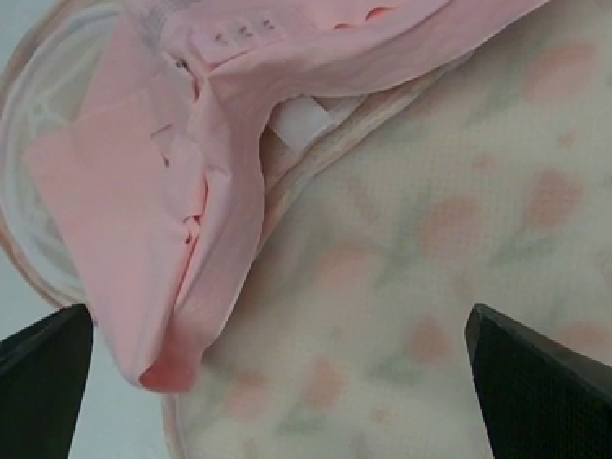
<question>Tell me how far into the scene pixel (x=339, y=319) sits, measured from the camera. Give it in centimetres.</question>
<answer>27.1 centimetres or so.</answer>
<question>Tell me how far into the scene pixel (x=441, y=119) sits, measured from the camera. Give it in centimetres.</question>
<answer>26.1 centimetres or so.</answer>
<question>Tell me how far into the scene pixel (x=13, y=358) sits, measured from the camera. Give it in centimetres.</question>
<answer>10.7 centimetres or so.</answer>
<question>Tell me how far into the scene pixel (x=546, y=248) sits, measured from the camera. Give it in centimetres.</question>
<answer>23.7 centimetres or so.</answer>
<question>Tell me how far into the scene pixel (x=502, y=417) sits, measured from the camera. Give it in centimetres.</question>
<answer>12.9 centimetres or so.</answer>
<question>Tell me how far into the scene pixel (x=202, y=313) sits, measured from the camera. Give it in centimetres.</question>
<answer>25.8 centimetres or so.</answer>
